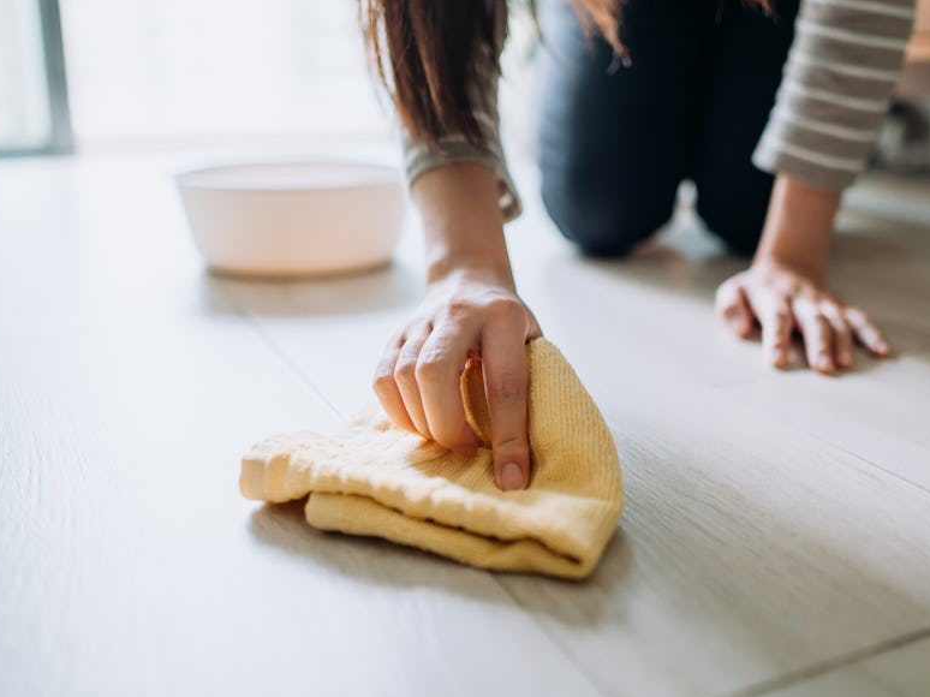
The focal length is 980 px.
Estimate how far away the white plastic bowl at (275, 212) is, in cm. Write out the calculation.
Opposite edges: (188, 225), (404, 214)
True span ≈ 24.2 cm
Apparent span = √((404 - 188)² + (225 - 214)²) = 216 px
Depth = focal length · true span / apparent span = 980 · 24.2 / 216 = 109.8 cm
